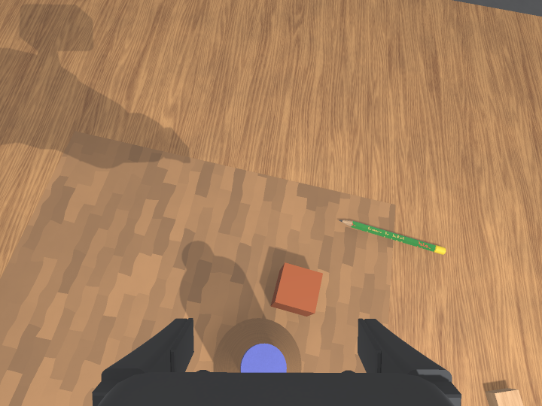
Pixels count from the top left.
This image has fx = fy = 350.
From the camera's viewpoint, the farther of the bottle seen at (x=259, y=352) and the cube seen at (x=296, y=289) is the cube.
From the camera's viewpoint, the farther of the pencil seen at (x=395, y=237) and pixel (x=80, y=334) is the pencil seen at (x=395, y=237).
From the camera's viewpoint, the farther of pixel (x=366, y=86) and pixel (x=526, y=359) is pixel (x=366, y=86).
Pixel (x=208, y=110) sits 50 centimeters from the camera.
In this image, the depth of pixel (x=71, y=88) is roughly 49 centimeters.
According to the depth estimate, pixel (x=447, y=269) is 45 centimeters from the camera.
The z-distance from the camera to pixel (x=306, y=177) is 48 centimeters.
